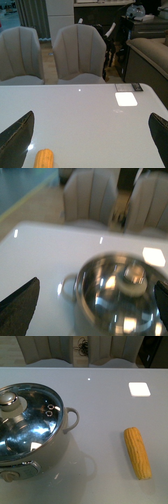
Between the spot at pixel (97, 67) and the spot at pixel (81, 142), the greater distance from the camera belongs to the spot at pixel (97, 67).
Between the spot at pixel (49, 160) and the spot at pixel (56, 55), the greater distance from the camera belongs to the spot at pixel (56, 55).
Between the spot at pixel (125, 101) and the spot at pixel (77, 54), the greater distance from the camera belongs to the spot at pixel (77, 54).
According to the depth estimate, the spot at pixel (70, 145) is 465 millimeters from the camera.
